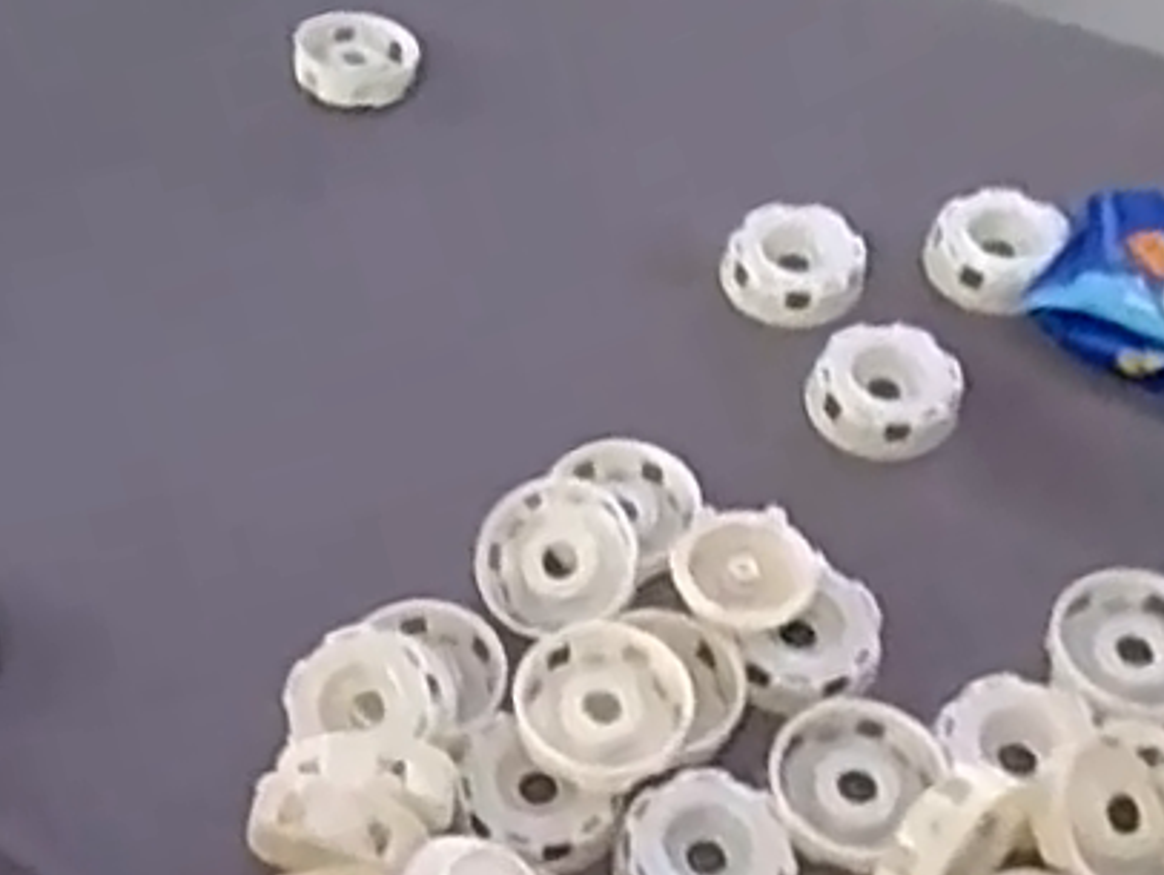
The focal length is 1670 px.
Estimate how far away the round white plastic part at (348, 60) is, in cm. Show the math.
Opposite edges: (291, 60), (422, 60)
Physical size ≈ 6.6 cm
Size in pixels = 422 - 291 = 131 px
Depth = focal length × physical size / size in pixels = 1670 × 6.6 / 131 = 84.1 cm
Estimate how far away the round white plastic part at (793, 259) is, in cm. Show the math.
Opposite edges: (718, 266), (867, 266)
Physical size ≈ 6.7 cm
Size in pixels = 867 - 718 = 149 px
Depth = focal length × physical size / size in pixels = 1670 × 6.7 / 149 = 75.1 cm
